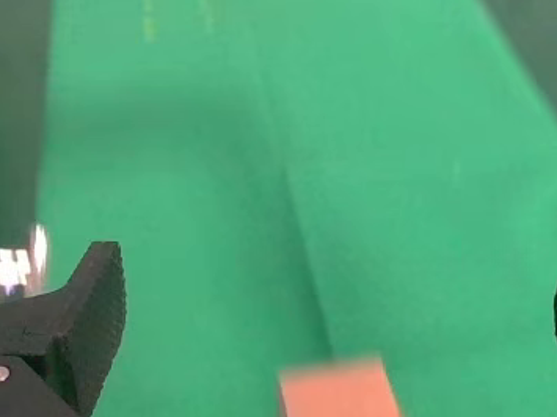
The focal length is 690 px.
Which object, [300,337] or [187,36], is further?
[187,36]

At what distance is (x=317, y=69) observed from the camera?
0.871 metres

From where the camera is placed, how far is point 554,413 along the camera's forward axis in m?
0.557

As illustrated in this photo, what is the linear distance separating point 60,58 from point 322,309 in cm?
53.0

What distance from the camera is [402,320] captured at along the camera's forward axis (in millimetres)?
631

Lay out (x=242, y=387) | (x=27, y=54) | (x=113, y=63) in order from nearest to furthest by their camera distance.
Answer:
1. (x=242, y=387)
2. (x=113, y=63)
3. (x=27, y=54)

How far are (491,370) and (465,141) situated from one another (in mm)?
286

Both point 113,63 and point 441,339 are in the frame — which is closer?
point 441,339

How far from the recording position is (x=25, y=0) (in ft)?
6.011

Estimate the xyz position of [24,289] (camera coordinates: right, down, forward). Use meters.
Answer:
(-0.253, 0.081, 0.689)

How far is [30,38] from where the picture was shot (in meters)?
1.728

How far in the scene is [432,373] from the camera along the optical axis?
0.592m

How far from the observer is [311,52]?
89.4cm

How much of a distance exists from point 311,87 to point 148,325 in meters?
0.369

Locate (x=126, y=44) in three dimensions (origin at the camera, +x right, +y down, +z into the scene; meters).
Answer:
(-0.204, -0.221, 0.936)

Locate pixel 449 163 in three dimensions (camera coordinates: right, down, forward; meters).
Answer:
(0.190, -0.049, 0.753)

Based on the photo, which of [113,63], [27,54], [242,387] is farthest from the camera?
[27,54]

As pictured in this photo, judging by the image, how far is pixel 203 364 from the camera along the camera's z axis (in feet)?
2.032

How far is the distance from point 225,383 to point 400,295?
0.184 m

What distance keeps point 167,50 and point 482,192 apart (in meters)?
0.458

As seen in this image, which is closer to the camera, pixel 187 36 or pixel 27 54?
pixel 187 36

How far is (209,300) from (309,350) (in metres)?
0.113

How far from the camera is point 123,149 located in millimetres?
807
